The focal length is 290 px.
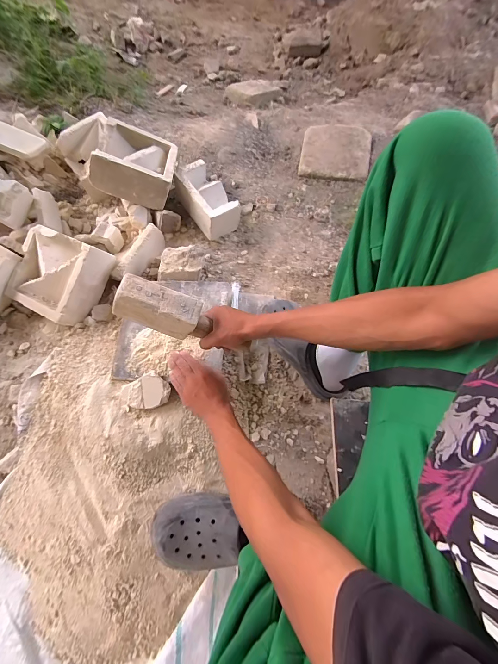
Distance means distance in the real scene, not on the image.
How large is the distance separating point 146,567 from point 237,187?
0.959 meters

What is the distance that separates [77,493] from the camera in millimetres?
530

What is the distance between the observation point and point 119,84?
1.224 meters

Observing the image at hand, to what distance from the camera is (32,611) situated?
1.637ft

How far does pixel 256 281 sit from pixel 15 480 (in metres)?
0.710

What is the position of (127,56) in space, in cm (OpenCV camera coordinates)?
(-63.5, -142.1, 131.6)

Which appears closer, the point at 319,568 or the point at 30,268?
the point at 319,568

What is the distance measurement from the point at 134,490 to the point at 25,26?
5.931 feet

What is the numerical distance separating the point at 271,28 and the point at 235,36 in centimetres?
22.4

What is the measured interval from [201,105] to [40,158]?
2.493 ft

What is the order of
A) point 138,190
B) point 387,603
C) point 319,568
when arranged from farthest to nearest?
point 138,190
point 319,568
point 387,603

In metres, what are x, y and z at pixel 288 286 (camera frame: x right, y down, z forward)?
(0.092, -0.125, 0.772)

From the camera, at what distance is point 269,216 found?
2.749 feet

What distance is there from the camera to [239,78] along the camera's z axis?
4.478 ft

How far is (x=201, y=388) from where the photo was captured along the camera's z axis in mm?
535

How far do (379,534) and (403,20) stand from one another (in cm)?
184.7

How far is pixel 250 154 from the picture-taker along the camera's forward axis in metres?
0.929

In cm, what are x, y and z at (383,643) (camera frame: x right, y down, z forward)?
(7.8, 18.9, 19.7)

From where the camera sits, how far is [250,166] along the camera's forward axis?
0.903 metres

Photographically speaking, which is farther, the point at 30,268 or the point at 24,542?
the point at 30,268

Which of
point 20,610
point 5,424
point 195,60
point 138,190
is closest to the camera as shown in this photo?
point 20,610

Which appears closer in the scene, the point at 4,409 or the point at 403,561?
the point at 403,561

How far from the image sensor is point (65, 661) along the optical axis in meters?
0.490
